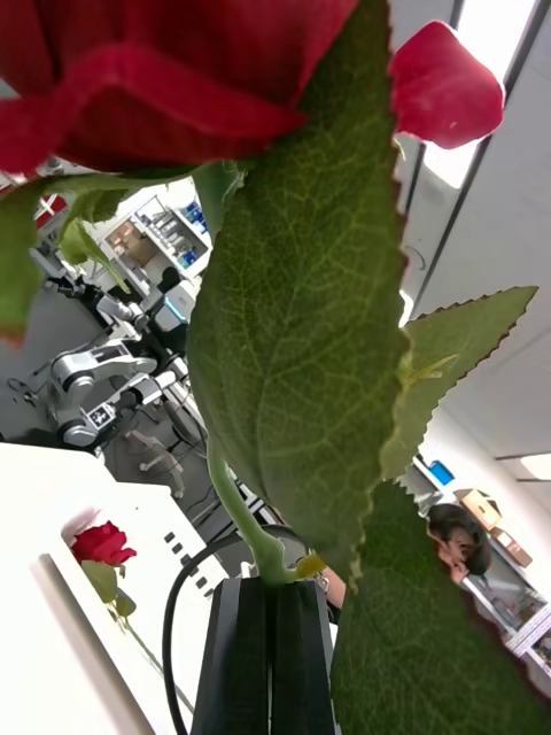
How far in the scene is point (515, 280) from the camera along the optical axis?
9.552ft

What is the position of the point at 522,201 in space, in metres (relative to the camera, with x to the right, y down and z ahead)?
(1.355, -0.903, 2.420)

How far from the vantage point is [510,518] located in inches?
199.64

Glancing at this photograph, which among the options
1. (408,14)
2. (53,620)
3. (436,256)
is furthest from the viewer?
(436,256)

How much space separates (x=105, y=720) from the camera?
500 millimetres

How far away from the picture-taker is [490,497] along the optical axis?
5.088 metres

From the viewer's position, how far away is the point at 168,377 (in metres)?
2.116

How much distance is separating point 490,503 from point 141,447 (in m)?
3.773

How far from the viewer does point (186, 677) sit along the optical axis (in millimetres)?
669

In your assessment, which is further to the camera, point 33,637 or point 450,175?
point 450,175

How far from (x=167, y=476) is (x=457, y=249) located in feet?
9.262

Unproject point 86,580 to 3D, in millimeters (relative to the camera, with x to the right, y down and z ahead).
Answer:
(-244, 280, 586)

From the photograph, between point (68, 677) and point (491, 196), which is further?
point (491, 196)

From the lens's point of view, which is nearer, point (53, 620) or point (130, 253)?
point (53, 620)

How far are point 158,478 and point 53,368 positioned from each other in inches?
73.04

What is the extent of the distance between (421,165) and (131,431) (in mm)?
2989

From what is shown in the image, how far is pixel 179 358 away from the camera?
2.149 metres

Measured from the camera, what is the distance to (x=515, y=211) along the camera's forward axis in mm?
2509

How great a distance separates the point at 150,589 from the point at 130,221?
6516mm

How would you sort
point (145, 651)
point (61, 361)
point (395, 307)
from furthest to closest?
point (61, 361)
point (145, 651)
point (395, 307)

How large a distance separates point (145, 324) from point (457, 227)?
2.168 metres

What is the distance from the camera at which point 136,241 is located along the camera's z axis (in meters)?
6.432

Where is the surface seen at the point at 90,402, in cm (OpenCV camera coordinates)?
(-88.2, 16.8, 216.7)
